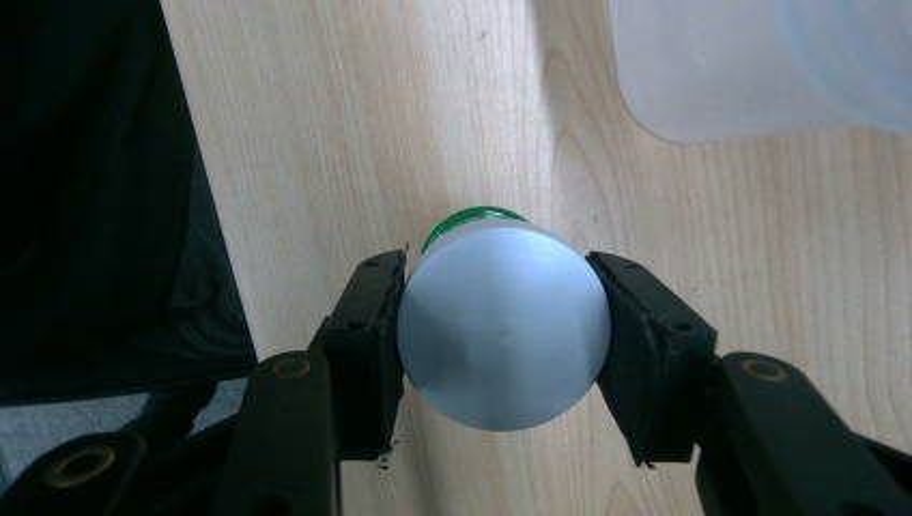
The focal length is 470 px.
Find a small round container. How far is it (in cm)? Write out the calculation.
Pixel: (504, 336)
Endpoints: (408, 280), (597, 374)
Size in pixels = √((597 − 408)² + (374 − 280)²) = 211 px
Actual size ≈ 3.8 cm
Distance = focal length × actual size ÷ size in pixels = 470 × 3.8 ÷ 211 = 8.5 cm
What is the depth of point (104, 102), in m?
0.216
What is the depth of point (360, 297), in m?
0.083
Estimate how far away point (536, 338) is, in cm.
8.3
